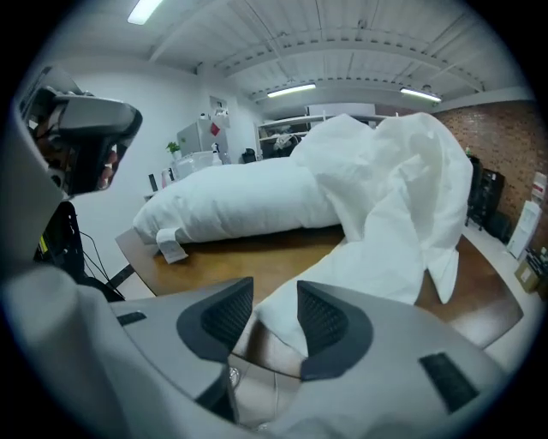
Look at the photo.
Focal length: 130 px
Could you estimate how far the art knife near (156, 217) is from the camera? not found
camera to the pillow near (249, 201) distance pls 19.6 centimetres
